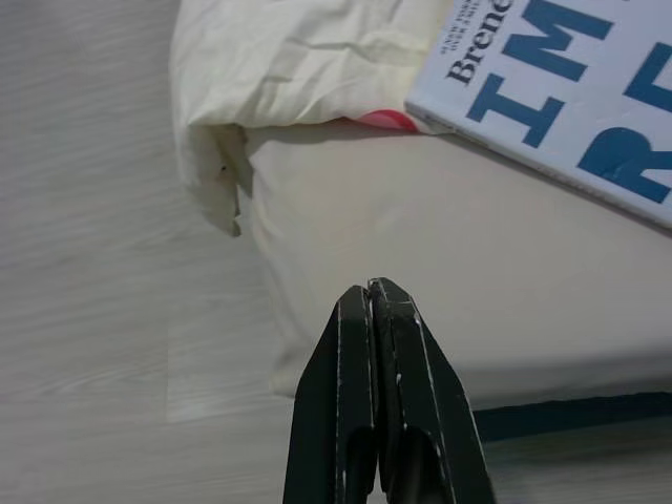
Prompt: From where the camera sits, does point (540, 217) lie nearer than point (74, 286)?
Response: yes

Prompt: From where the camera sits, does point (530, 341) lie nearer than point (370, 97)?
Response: yes

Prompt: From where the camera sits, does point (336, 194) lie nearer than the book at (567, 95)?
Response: no

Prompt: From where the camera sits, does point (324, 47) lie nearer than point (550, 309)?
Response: no

